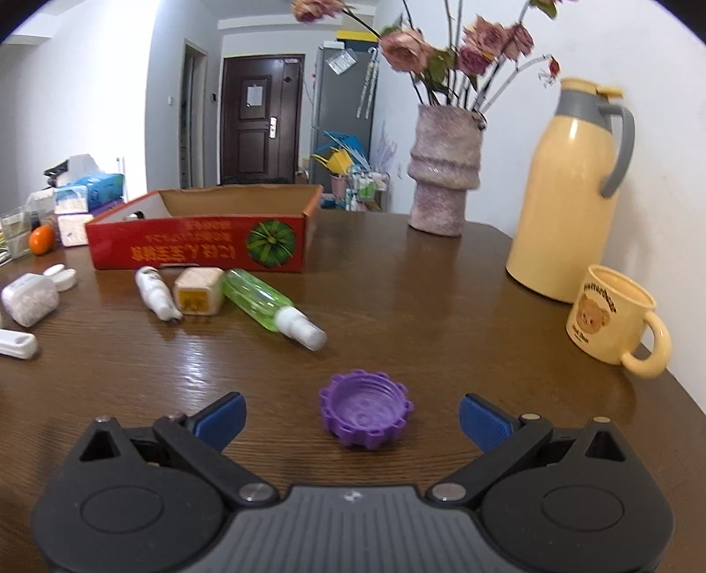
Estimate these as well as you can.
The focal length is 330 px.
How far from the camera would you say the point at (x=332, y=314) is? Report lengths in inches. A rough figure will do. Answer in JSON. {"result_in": 12}
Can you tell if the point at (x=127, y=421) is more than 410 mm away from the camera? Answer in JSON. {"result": false}
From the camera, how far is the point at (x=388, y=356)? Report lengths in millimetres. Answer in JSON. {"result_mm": 268}
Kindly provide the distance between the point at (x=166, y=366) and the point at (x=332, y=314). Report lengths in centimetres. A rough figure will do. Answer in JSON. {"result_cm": 16}
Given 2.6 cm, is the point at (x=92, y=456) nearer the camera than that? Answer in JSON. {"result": false}
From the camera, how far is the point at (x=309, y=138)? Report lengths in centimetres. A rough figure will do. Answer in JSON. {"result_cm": 417}
